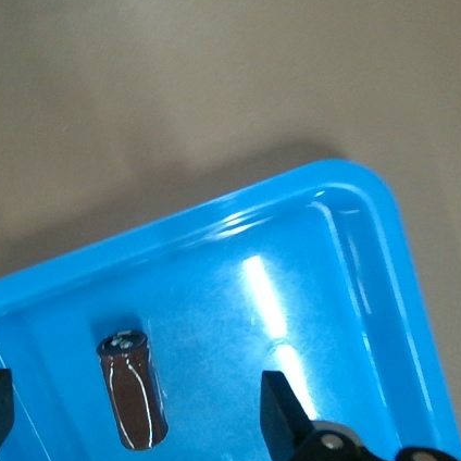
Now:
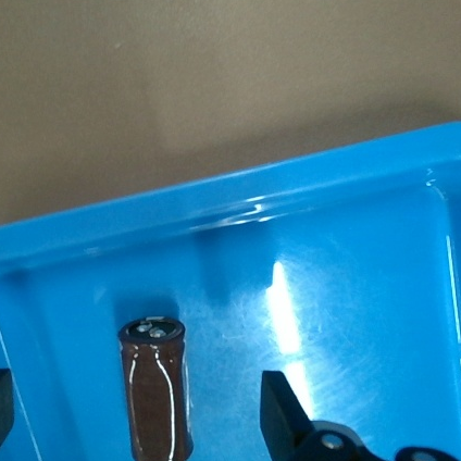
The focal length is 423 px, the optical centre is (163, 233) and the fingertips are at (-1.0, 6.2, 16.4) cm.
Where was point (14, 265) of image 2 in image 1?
[10, 308]
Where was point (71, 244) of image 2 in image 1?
[53, 285]
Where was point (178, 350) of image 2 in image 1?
[144, 355]
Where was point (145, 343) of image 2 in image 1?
[117, 353]
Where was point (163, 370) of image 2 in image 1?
[134, 372]
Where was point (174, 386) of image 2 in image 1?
[144, 384]
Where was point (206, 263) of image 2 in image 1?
[159, 283]
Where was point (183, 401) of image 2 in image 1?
[154, 394]
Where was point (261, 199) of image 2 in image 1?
[197, 230]
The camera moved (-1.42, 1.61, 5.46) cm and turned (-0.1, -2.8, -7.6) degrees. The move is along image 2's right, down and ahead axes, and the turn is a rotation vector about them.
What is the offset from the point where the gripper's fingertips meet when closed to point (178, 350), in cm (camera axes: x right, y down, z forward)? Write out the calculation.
In image 1: (144, 355)
Lens distortion: small
Without the rotation = (144, 355) rotated by (0.1, 2.8, 7.6) degrees = (149, 352)
Disparity in x = 149 - 178 = -29 px
Pixels from centre = 149 - 163 = -14 px
Depth = (focal length * move right - pixels from centre * move ahead) / disparity = (423 * (-1.42) - (-14) * 5.46) / (-29) = (-600.66 - (-76.44)) / (-29) = -524.22 / (-29) = 18.1 cm
Right of the camera = (x - centre x) * depth / focal length = (178 - 163) * 18.1 / 423 = 0.6 cm
Down from the camera = (y - centre y) * depth / focal length = (350 - 233) * 18.1 / 423 = 5.0 cm
Offset = (right, down, depth) - fingertips = (0.6, 5.0, 18.1) - (-1.0, 6.2, 16.4) = (1.6, -1.2, 1.7) cm
Between the fingers? no
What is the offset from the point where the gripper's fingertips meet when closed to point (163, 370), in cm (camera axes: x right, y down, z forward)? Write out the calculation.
In image 1: (134, 372)
Lens distortion: small
Without the rotation = (134, 372) rotated by (0.1, 2.8, 7.6) degrees = (137, 367)
Disparity in x = 137 - 163 = -26 px
Pixels from centre = 137 - 163 = -26 px
Depth = (focal length * move right - pixels from centre * move ahead) / disparity = (423 * (-1.42) - (-26) * 5.46) / (-26) = (-600.66 - (-141.96)) / (-26) = -458.7 / (-26) = 17.6 cm
Right of the camera = (x - centre x) * depth / focal length = (163 - 163) * 17.6 / 423 = 0.0 cm
Down from the camera = (y - centre y) * depth / focal length = (370 - 233) * 17.6 / 423 = 5.7 cm
Offset = (right, down, depth) - fingertips = (0.0, 5.7, 17.6) - (-1.0, 6.2, 16.4) = (1.0, -0.5, 1.2) cm
Between the fingers? maybe
